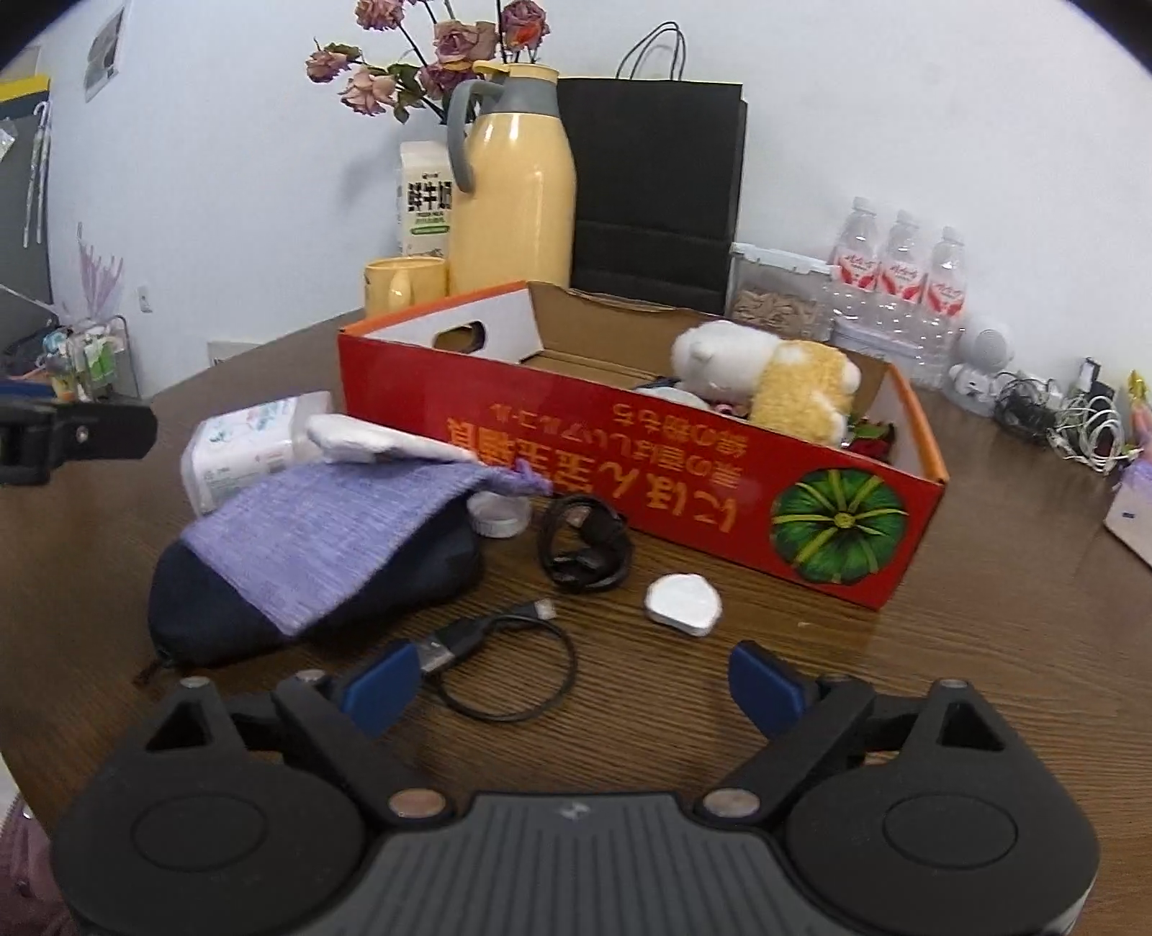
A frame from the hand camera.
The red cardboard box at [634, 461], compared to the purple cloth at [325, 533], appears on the right side in the image.
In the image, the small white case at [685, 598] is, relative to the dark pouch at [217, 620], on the right.
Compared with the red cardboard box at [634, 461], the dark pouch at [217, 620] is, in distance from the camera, closer.
